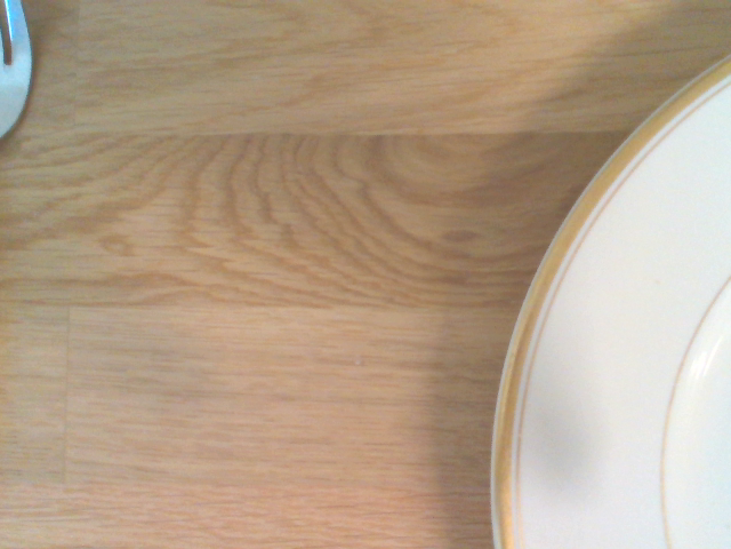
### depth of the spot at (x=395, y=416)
19.9 cm

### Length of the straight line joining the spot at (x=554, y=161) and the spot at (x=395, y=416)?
8.7 cm

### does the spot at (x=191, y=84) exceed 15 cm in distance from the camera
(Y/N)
Y

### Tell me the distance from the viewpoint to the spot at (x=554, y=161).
20.1 cm

